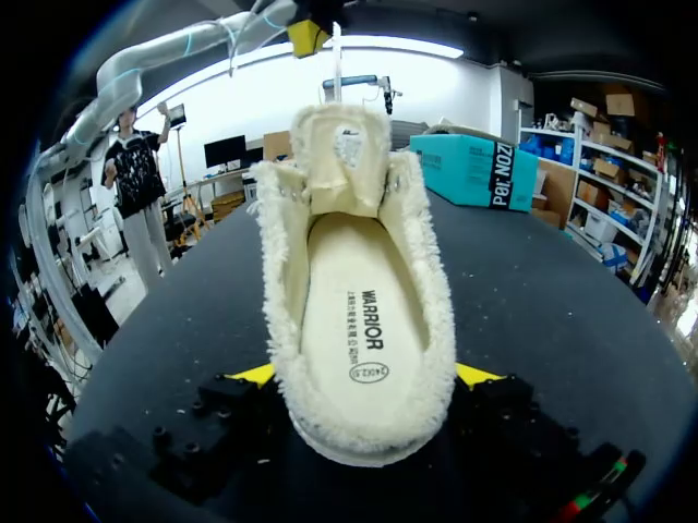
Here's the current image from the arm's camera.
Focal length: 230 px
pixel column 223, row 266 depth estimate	225 mm
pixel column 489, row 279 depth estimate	197 mm
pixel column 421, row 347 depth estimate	96 mm
